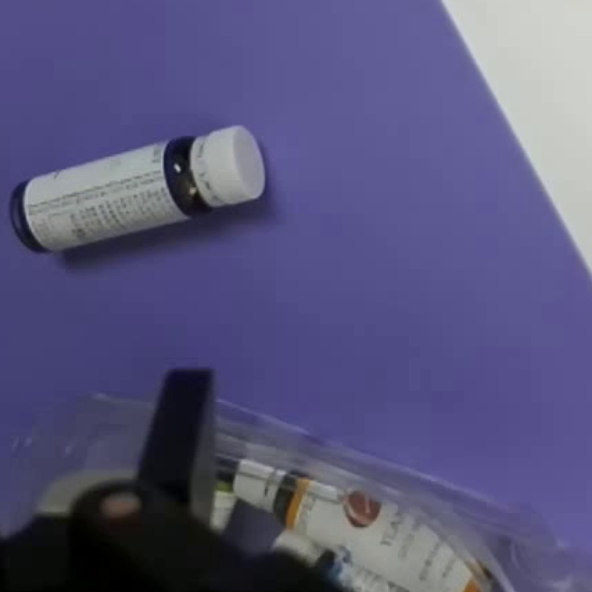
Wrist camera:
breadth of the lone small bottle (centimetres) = 2.4
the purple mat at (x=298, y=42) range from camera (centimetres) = 30.0
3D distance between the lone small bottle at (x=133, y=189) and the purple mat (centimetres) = 6.5
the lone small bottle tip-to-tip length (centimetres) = 8.0
